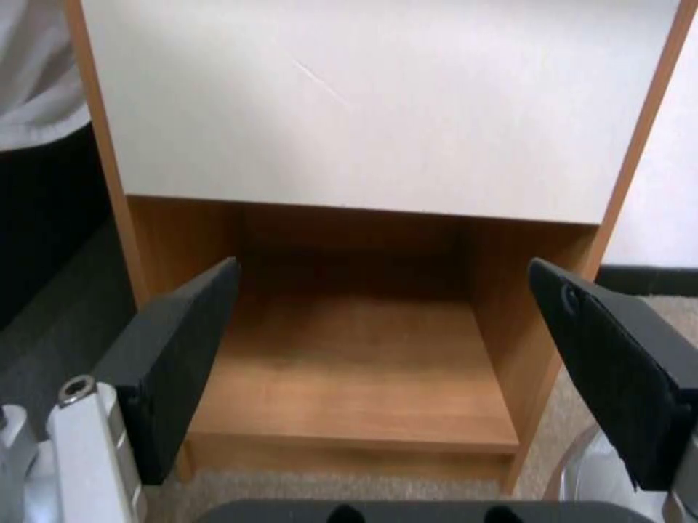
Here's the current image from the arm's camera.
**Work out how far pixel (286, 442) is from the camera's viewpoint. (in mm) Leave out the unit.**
384

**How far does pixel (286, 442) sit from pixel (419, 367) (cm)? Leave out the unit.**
17.7

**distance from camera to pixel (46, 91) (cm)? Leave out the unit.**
26.0

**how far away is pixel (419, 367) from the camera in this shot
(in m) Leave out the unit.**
0.451

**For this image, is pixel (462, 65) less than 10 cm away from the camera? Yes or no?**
no

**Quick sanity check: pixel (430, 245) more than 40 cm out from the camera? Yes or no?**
yes

